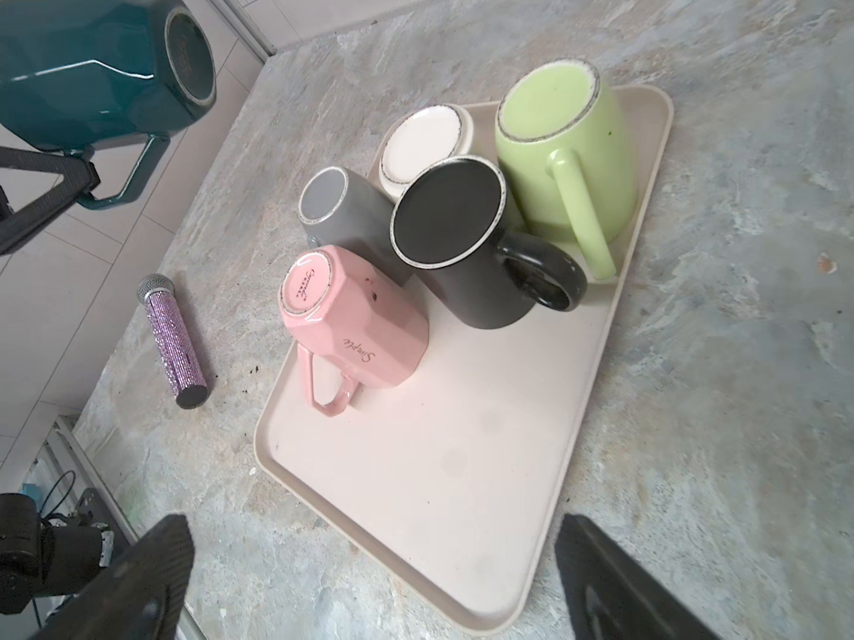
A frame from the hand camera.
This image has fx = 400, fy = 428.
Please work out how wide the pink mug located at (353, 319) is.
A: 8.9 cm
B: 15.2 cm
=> A: 8.9 cm
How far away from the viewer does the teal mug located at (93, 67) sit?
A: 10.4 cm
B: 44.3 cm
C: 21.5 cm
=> C: 21.5 cm
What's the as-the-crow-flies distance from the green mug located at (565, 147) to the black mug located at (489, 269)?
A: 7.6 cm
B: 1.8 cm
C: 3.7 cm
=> A: 7.6 cm
